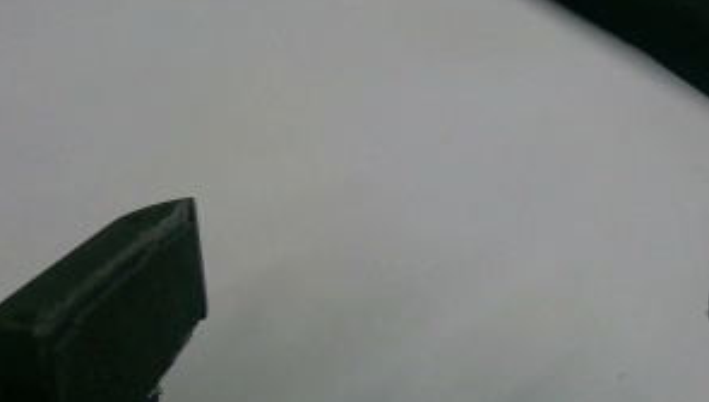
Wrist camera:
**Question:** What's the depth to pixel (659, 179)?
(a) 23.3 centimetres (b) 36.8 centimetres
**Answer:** a

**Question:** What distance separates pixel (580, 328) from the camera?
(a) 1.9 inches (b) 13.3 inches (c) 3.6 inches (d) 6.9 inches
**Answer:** d

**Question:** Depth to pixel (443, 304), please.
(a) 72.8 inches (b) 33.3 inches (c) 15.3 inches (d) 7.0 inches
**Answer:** d

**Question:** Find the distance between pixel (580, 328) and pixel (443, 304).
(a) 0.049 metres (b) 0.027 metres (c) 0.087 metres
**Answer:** a

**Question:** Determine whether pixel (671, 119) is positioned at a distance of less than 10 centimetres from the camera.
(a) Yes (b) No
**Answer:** b

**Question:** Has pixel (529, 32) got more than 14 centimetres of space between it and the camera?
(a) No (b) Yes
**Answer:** b

